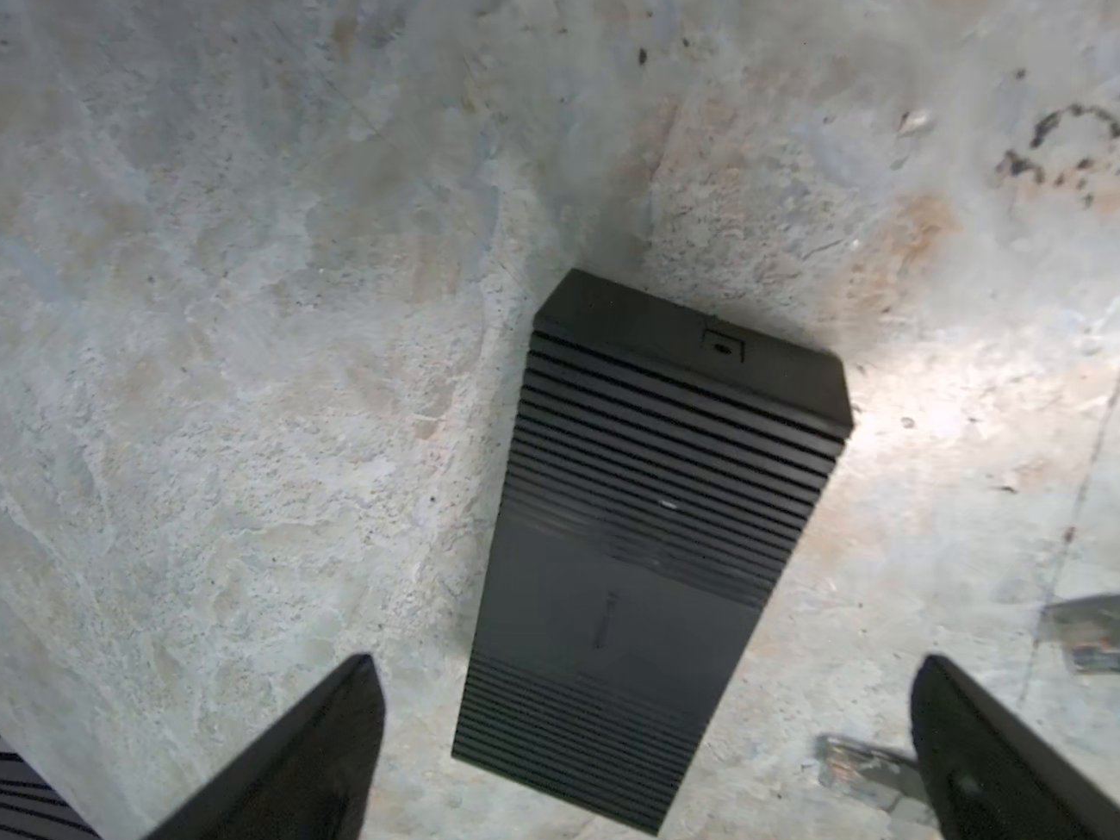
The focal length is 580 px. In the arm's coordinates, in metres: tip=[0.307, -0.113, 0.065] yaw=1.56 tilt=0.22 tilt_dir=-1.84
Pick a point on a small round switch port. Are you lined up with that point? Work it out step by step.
Small round switch port: pixel (724, 346)
Spot straight below the gripper: (674, 525)
Offset right in the picture ≈ 0.008 m
Offset up in the picture ≈ 0.035 m
Picture right, in the arm's axes = (cos(yaw), sin(yaw)) = (cos(1.56), sin(1.56)) = (0.011, 1.000)
Picture up, in the arm's axes = (-sin(yaw), cos(yaw)) = (-1.000, 0.011)
Move = offset right × picture right + offset up × picture up = 0.008 × (0.011, 1.000) + 0.035 × (-1.000, 0.011) = (-0.035, 0.008) m
Goal = tip + move = (0.307, -0.113) + (-0.035, 0.008) = (0.272, -0.105) m
Distance to move = √((-0.035)² + 0.008²) = 0.036 m
Lined up (within 0.02 m)? 0.036 ≥ 0.02, so no
